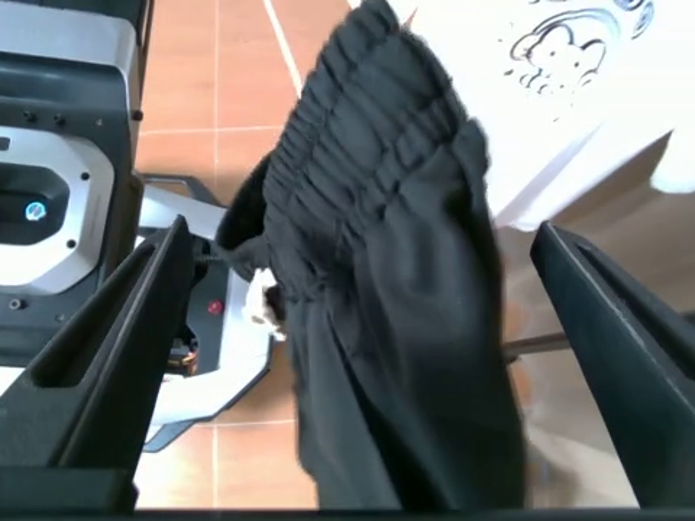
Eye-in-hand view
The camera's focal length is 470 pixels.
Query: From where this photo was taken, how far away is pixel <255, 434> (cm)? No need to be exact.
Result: I'd estimate 121 centimeters.
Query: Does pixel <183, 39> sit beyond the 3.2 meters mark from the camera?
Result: No
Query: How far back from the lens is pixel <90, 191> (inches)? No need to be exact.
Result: Pixel <90, 191> sits about 16 inches away.
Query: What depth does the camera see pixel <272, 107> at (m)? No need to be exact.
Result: Pixel <272, 107> sits about 1.45 meters away.
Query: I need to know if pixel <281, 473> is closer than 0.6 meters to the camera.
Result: No
